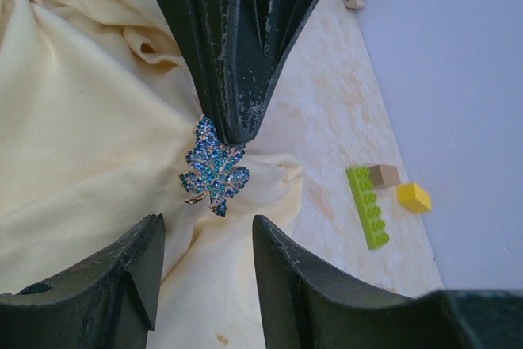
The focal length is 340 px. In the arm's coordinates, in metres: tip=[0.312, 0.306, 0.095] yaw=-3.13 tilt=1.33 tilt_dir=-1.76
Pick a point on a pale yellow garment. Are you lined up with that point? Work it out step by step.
Pale yellow garment: at (40, 112)
Spot straight below the gripper: (205, 225)
Gap right in the picture: about -0.062 m
Gap up in the picture: about 0.063 m
Picture right, in the arm's axes = (cos(yaw), sin(yaw)) = (cos(-3.13), sin(-3.13)) = (-1.000, -0.012)
Picture up, in the arm's axes = (-sin(yaw), cos(yaw)) = (0.012, -1.000)
Move = gap right * picture right + gap up * picture up = -0.062 * (-1.000, -0.012) + 0.063 * (0.012, -1.000) = (0.063, -0.062) m
Goal = tip + move = (0.312, 0.306) + (0.063, -0.062) = (0.375, 0.244) m
Length of the move = sqrt(0.063^2 + (-0.062)^2) = 0.088 m
Lined up (within 0.02 m)? 0.088 >= 0.02, so no
